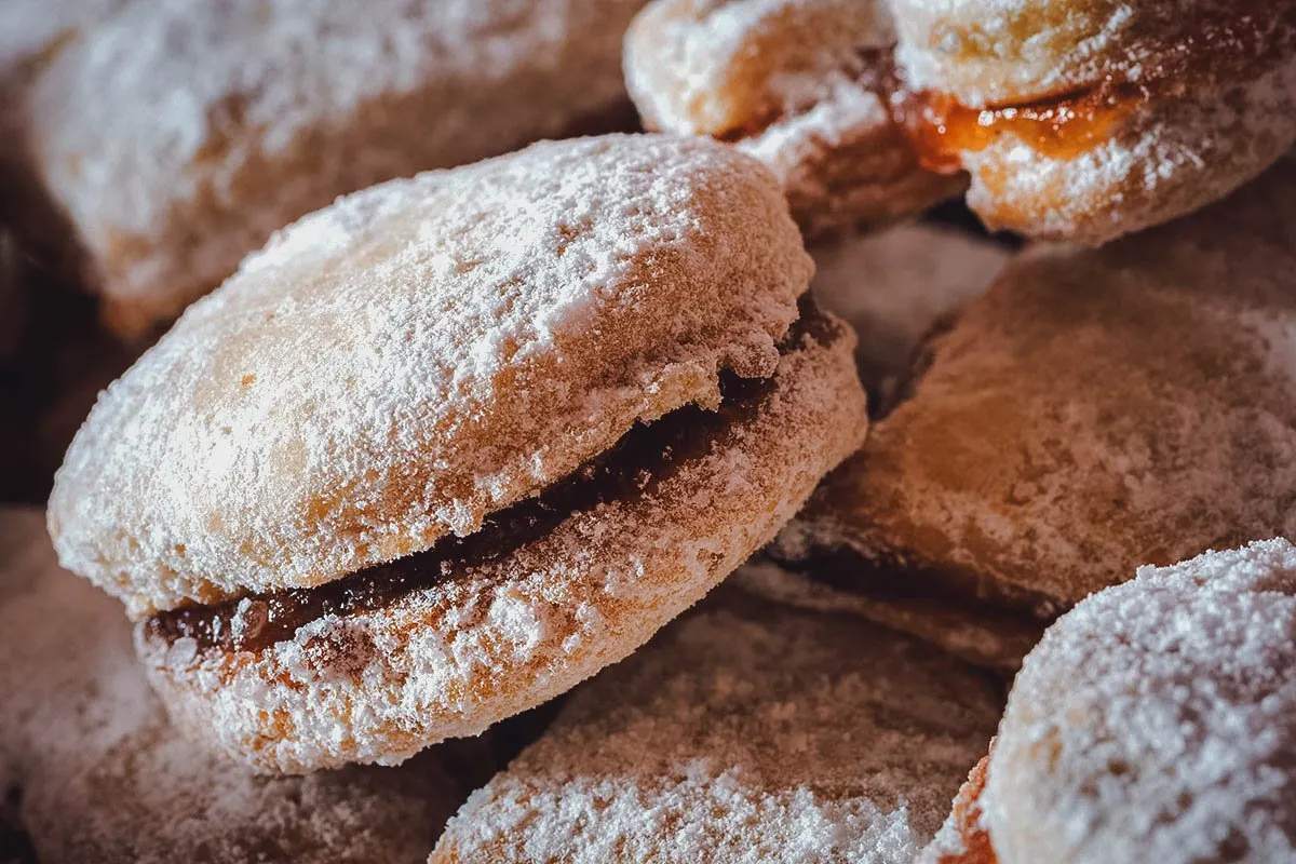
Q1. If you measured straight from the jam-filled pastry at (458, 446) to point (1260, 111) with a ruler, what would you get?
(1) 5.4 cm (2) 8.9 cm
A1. (1)

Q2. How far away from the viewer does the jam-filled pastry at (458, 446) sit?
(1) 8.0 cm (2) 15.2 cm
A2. (1)

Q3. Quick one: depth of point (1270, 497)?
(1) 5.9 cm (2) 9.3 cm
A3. (2)

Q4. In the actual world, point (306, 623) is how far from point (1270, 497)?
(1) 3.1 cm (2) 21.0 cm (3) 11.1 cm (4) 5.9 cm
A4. (4)

